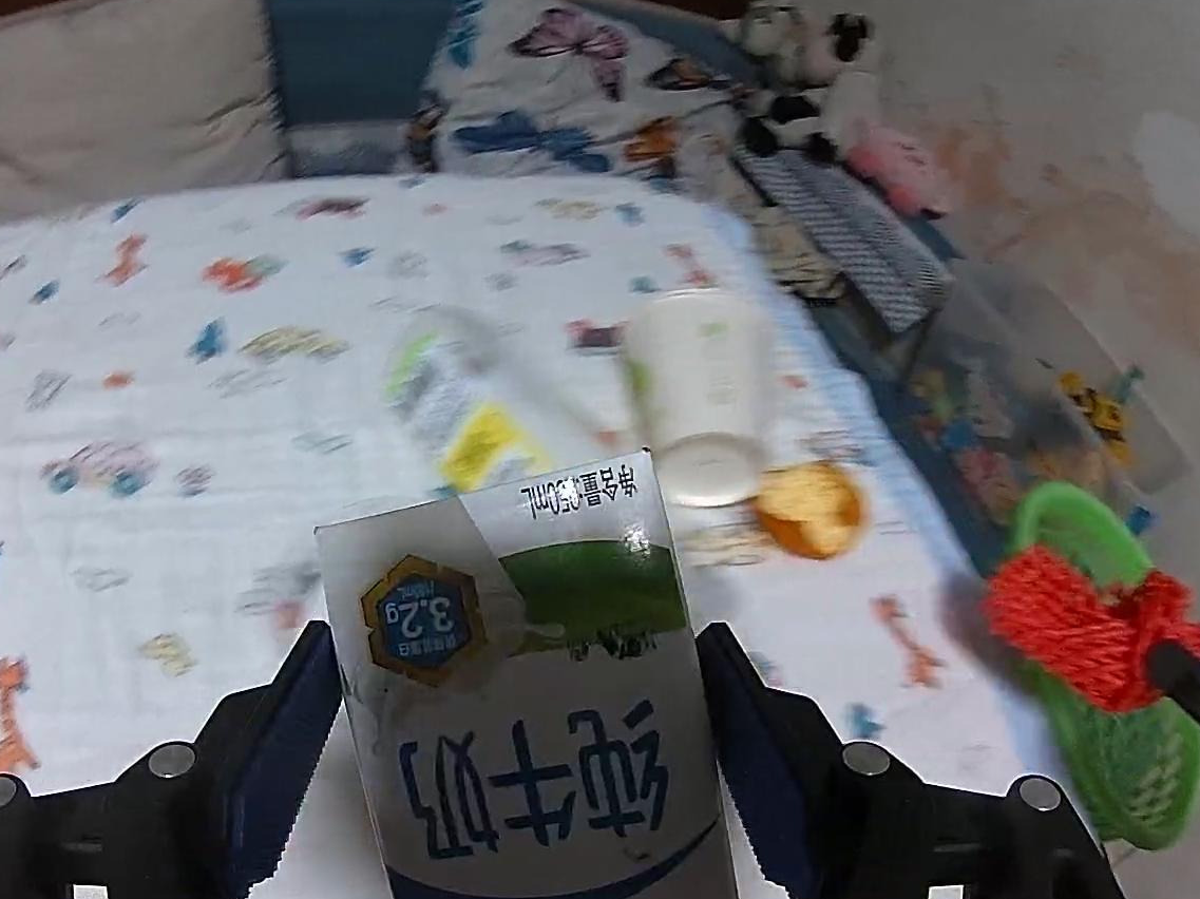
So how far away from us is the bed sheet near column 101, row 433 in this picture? 255 millimetres.
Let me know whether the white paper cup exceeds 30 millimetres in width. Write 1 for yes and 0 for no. 1
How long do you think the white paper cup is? 99 millimetres.
